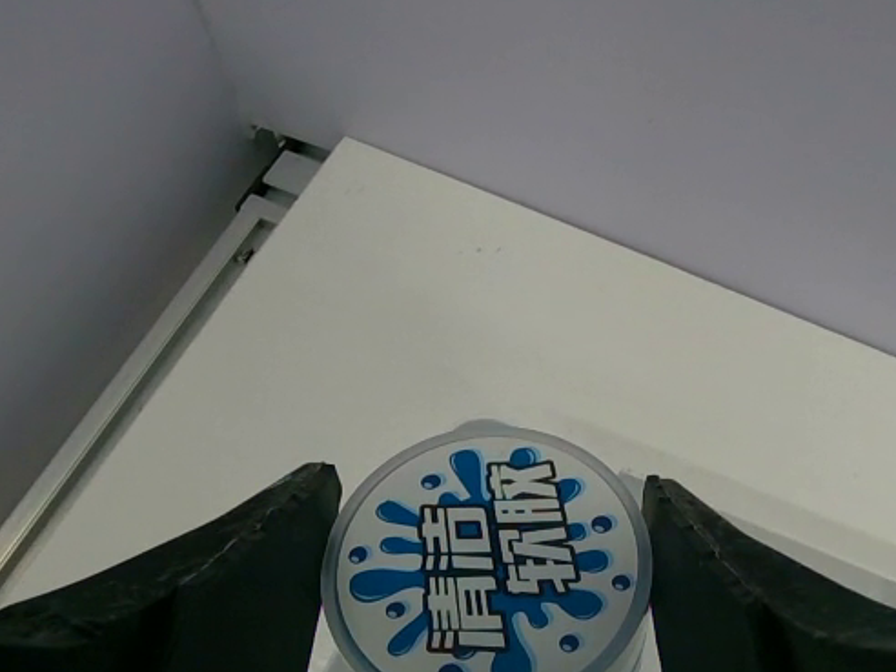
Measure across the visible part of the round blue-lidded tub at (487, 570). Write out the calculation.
Actual span: about 5.6 cm
Edge pixels: (324, 588), (641, 644)
Span in the image = sqrt((641 - 324)^2 + (644 - 588)^2) = 322 px
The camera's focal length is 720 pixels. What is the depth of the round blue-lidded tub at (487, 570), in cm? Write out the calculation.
Depth = focal length * actual span / span in the image = 720 * 5.6 / 322 = 12.5 cm
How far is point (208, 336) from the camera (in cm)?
28.0
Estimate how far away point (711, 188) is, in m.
0.26
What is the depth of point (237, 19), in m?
0.28
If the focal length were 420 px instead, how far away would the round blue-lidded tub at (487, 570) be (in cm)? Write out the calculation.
Depth = focal length * actual span / span in the image = 420 * 5.6 / 322 = 7.3 cm
